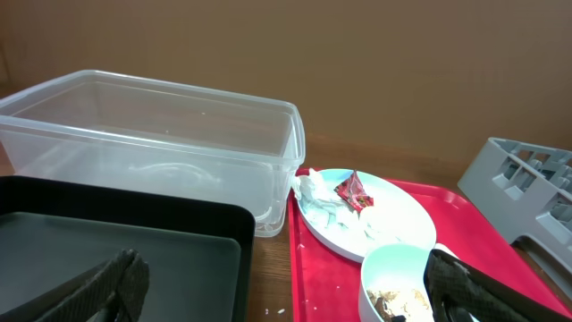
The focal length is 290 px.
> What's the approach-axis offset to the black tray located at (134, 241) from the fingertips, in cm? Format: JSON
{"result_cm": 16}
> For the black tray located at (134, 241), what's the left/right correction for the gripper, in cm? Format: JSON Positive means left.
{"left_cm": 16}
